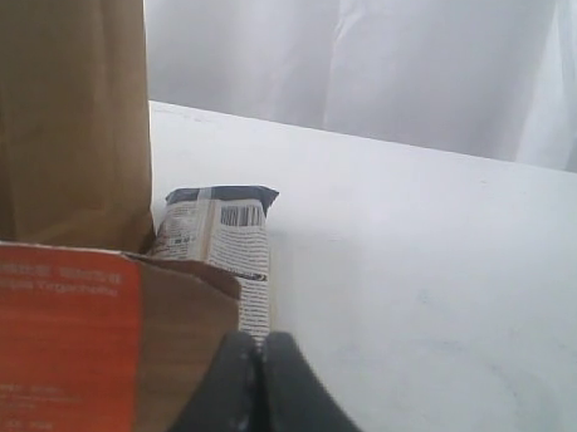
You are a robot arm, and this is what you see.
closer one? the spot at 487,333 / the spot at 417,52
The spot at 487,333 is nearer the lens.
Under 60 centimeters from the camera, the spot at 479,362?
Yes.
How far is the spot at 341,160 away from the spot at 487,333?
The distance is about 29.1 centimeters.
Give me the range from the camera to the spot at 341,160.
69.1 centimeters, roughly.
